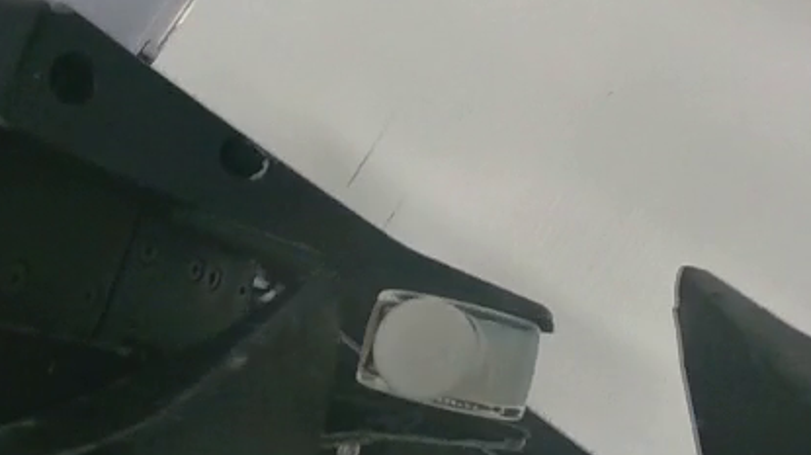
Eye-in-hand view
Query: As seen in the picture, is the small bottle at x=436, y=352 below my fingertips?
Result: Yes.
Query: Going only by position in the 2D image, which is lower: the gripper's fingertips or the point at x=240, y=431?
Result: The point at x=240, y=431.
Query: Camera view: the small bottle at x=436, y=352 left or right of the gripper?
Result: Left.
